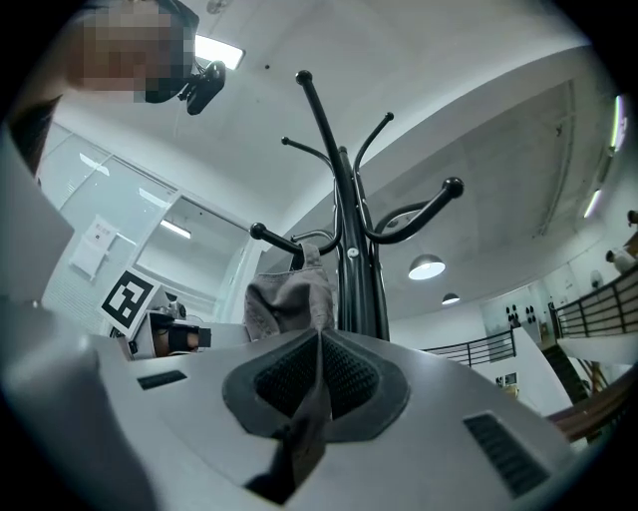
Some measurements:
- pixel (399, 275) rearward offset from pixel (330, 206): 9 feet
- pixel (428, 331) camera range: 14 feet
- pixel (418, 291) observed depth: 13 feet
